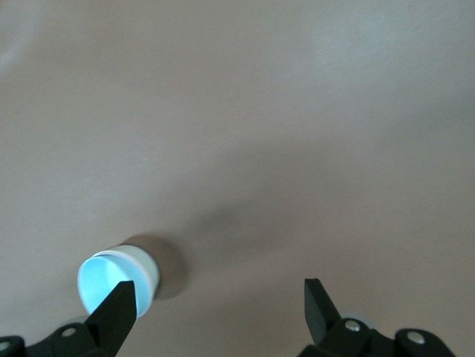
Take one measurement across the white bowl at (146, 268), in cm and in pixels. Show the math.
Physical span ≈ 11.6 cm
Edge pixels: (78, 275), (158, 284)
Apparent span = √((158 - 78)² + (284 - 275)²) = 81 px
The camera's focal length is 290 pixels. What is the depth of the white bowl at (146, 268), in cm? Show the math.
Distance = focal length · physical span / apparent span = 290 · 11.6 / 81 = 41.5 cm
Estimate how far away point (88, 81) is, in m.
0.42
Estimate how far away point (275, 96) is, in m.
0.37
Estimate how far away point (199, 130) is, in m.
0.40
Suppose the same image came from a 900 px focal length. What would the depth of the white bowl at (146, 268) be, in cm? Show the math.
Distance = focal length · physical span / apparent span = 900 · 11.6 / 81 = 128.9 cm
